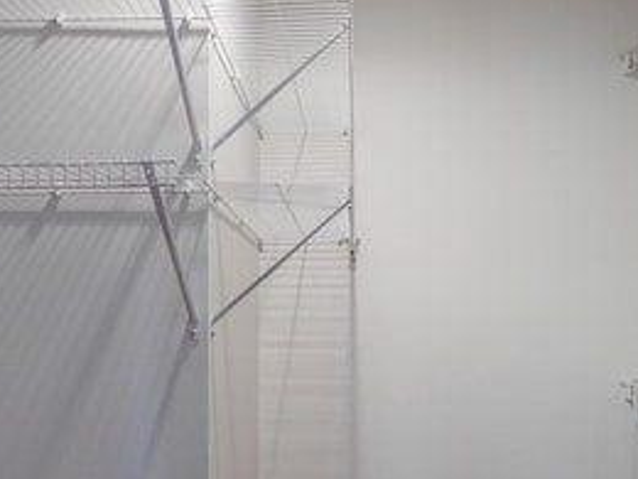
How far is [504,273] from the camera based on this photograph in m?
2.40

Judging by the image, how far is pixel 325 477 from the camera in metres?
2.35

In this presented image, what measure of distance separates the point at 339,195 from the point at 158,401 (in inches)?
23.2

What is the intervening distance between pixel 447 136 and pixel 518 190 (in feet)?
0.91

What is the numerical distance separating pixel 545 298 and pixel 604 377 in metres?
0.30

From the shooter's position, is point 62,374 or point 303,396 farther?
point 303,396

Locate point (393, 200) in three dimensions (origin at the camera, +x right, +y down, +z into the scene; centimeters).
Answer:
(24, -12, 245)

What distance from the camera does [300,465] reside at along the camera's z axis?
236 cm

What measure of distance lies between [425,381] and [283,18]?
1160 millimetres

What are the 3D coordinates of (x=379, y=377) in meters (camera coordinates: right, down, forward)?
(0.19, 0.43, 2.38)

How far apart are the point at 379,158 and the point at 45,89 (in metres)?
1.09

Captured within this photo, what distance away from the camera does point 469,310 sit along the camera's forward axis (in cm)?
239

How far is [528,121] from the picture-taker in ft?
8.05

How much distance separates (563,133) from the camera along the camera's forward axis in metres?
2.45

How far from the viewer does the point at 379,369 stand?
2385mm

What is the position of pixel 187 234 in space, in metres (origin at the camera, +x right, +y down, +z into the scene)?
(-0.26, -0.01, 1.60)

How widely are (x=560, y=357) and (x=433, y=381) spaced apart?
401 mm

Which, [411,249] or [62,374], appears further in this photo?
[411,249]

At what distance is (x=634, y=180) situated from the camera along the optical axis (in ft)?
7.94

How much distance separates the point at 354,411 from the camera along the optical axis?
2371mm
